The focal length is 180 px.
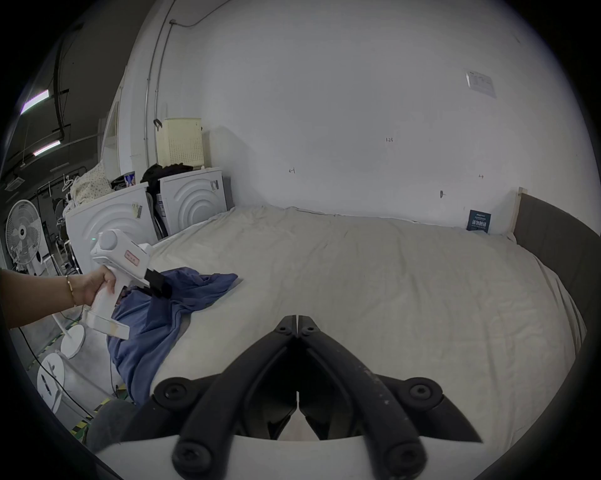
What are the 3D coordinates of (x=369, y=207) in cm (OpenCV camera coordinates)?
(42.9, -20.5, 104.1)

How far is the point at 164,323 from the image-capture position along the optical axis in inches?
11.50

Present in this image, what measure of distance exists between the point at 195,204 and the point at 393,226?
128.5 cm

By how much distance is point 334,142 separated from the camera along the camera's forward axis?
97.8cm

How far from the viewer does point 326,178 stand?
3.592 feet

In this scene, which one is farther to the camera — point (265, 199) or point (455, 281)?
point (265, 199)

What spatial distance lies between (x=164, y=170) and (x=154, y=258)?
2.265 ft

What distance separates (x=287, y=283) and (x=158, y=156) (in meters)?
1.584

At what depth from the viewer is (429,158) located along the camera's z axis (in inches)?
30.18

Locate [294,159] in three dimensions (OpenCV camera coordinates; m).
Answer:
(-0.046, -0.557, 1.136)

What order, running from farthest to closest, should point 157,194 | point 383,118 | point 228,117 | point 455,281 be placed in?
1. point 228,117
2. point 157,194
3. point 383,118
4. point 455,281

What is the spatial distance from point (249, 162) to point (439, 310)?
1469mm

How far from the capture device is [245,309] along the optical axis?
0.368 m

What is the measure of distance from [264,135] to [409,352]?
142.1 centimetres

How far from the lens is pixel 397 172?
88.8 centimetres

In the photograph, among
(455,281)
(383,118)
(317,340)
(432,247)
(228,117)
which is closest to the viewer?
(317,340)

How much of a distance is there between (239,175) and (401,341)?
5.015 feet

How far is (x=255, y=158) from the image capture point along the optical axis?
126.0 cm

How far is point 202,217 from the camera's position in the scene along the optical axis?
1206mm

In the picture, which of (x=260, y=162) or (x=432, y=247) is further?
(x=260, y=162)

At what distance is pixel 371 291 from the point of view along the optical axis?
40.1cm

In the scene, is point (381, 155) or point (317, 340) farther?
point (381, 155)

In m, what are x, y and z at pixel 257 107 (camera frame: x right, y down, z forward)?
(-0.328, -1.007, 1.076)
